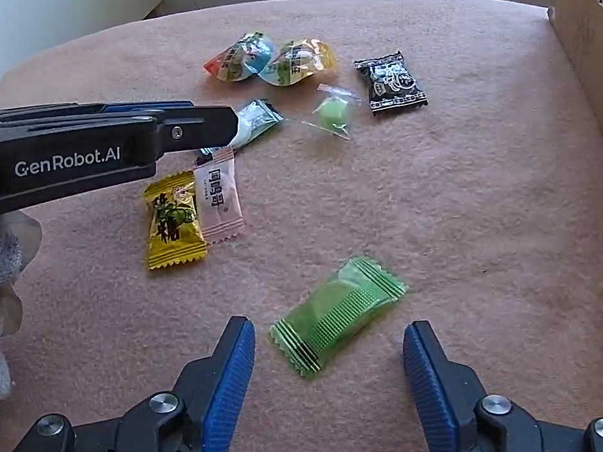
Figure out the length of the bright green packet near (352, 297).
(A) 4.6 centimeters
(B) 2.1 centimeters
(A)

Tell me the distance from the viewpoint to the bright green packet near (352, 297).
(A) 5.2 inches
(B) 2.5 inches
(A)

